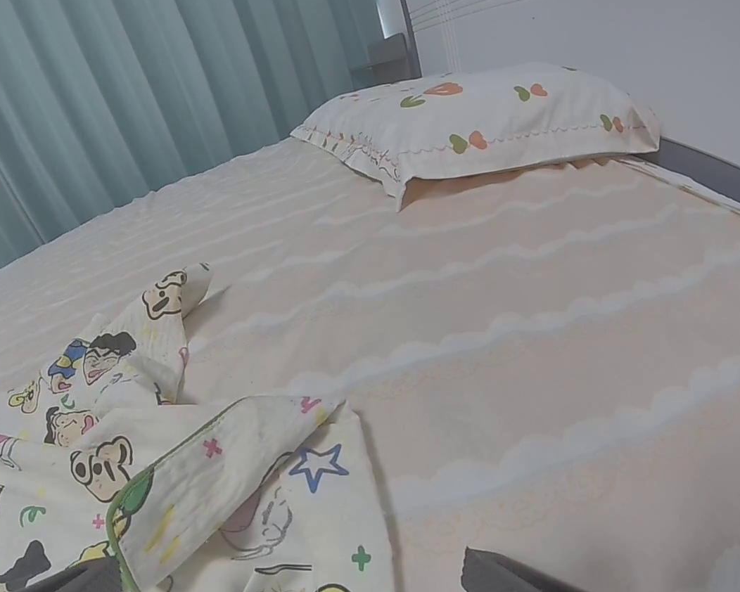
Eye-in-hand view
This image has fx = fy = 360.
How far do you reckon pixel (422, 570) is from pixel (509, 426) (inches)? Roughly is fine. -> 3 inches
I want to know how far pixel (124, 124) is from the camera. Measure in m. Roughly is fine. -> 1.20 metres
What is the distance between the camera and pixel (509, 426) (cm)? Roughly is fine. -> 15 centimetres
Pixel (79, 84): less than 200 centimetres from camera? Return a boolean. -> true
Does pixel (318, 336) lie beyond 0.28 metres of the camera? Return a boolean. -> false
